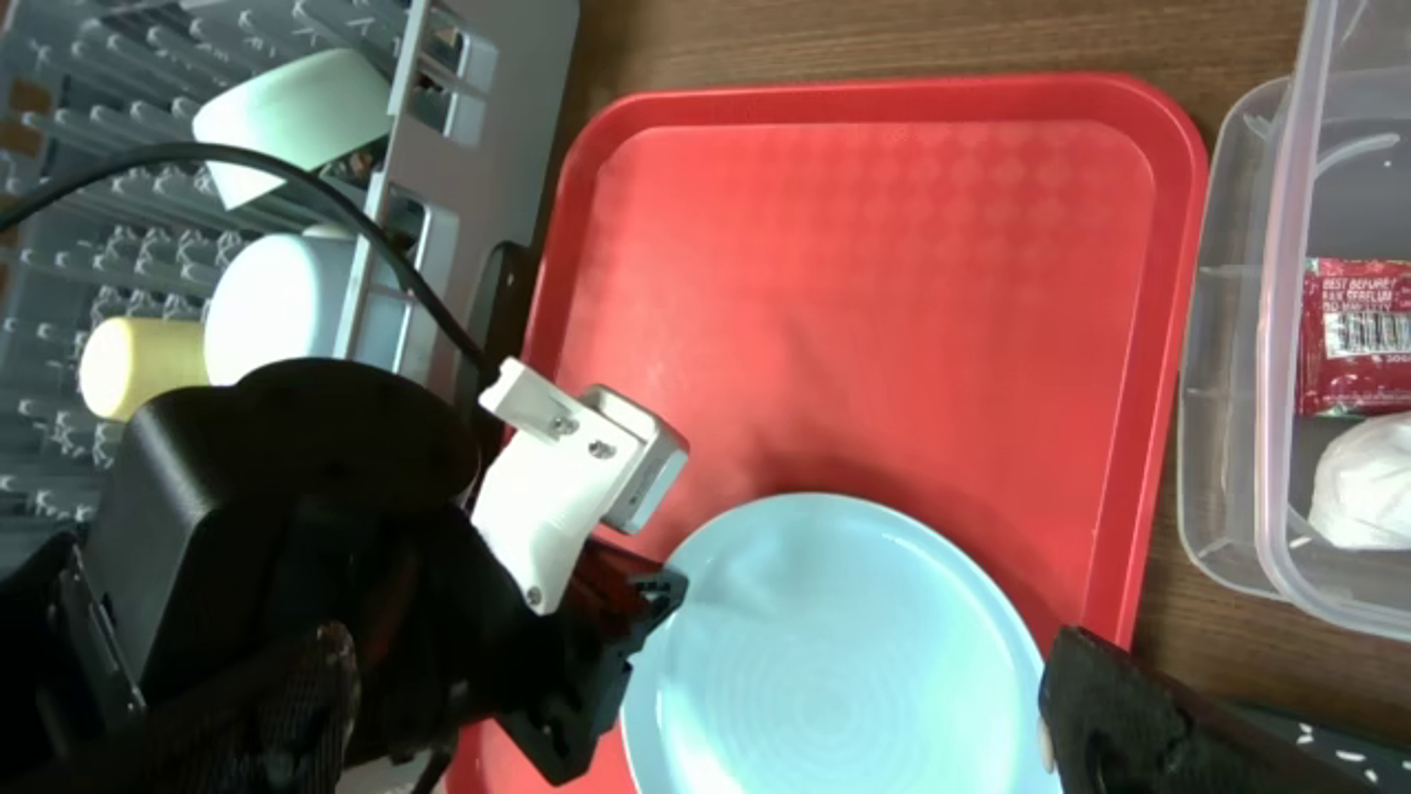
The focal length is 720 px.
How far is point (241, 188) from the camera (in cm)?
36.0
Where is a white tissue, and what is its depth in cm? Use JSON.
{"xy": [1359, 517], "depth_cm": 21.7}
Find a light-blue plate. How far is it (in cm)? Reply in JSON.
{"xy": [841, 669], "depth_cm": 30.7}
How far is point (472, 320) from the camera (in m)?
0.39
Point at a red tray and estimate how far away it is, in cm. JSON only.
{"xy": [865, 272], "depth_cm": 32.7}
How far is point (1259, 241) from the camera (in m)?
0.26
